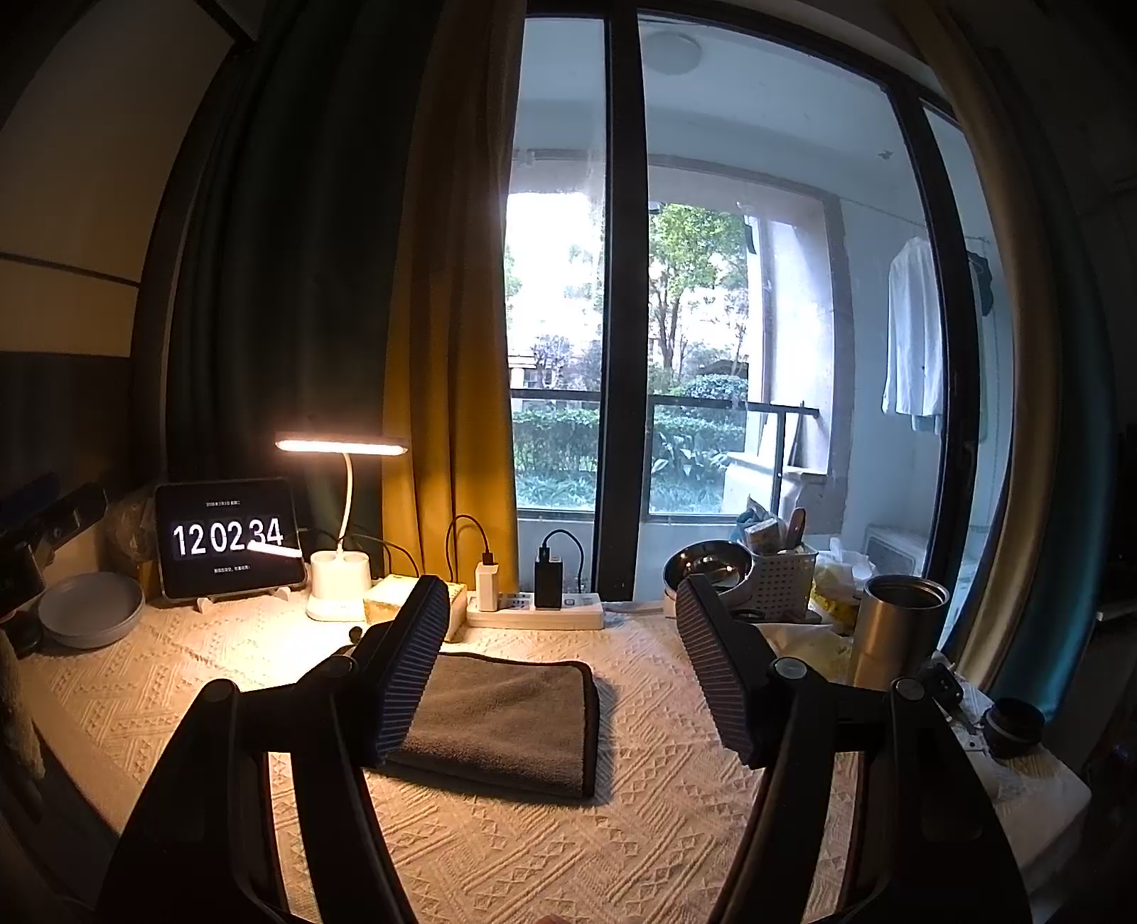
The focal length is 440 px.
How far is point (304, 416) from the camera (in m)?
0.61
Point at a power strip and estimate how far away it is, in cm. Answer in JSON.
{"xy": [582, 610], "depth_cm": 56.6}
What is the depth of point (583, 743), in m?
0.32
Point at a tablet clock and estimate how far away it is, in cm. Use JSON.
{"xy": [207, 524], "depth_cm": 48.9}
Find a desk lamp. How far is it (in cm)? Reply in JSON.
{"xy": [341, 576], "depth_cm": 54.3}
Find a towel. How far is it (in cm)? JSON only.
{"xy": [491, 720], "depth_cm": 34.2}
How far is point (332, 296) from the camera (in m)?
0.61
